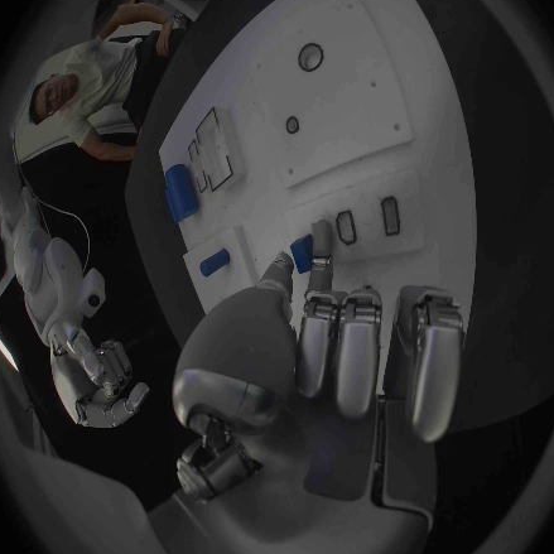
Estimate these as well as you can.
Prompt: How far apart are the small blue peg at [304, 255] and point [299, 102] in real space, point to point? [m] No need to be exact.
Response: About 0.10 m.

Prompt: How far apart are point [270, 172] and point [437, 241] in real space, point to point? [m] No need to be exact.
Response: About 0.16 m.

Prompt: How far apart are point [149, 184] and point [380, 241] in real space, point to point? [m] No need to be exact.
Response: About 0.44 m.

